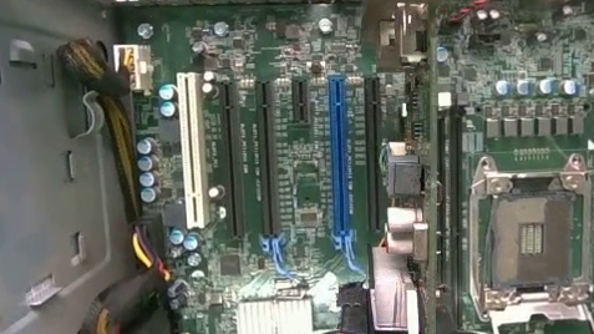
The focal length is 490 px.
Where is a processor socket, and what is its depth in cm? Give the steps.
Location: (527, 234)
Edges: (467, 237), (589, 235)
Size in pixels = √((589 - 467)² + (237 - 235)²) = 122 px
Real size ≈ 7.7 cm
Distance = focal length × real size / size in pixels = 490 × 7.7 / 122 = 30.9 cm
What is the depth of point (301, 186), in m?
0.286
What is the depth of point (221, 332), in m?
0.291
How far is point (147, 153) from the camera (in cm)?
27.5
